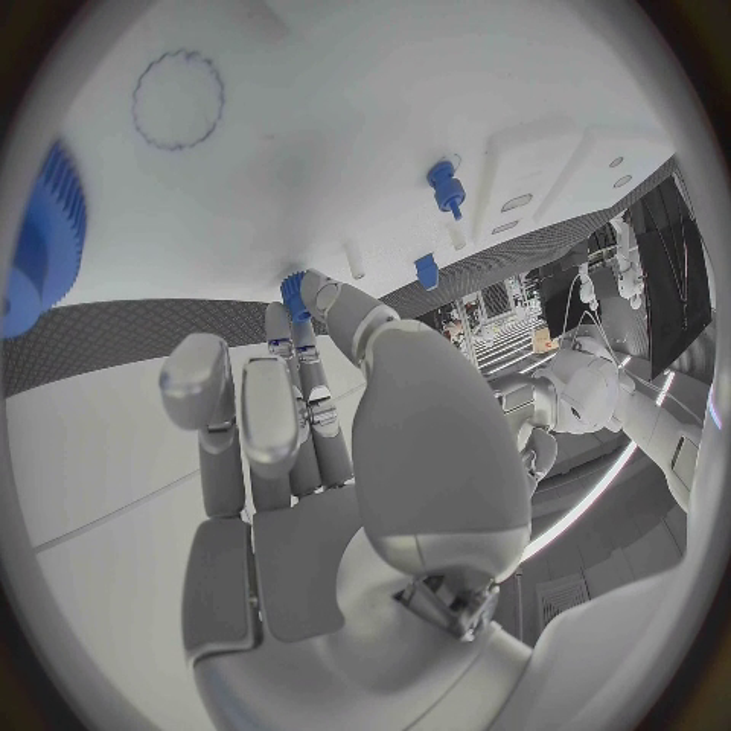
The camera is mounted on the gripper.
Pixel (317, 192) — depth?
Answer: About 6.9 cm from the camera.
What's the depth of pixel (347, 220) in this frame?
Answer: About 9.2 cm from the camera.
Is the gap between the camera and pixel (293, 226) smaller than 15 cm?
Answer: yes
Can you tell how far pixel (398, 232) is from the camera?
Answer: I'd estimate 12.0 cm.
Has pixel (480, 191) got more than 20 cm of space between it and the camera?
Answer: no
